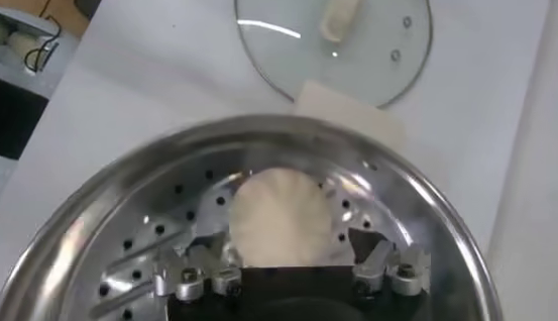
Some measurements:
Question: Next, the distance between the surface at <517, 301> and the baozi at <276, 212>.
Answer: 406 mm

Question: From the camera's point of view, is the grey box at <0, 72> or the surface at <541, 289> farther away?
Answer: The grey box at <0, 72>

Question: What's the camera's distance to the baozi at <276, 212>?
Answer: 227 mm

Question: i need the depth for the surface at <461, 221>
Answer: 209 mm

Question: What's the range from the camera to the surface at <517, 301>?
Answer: 431 mm

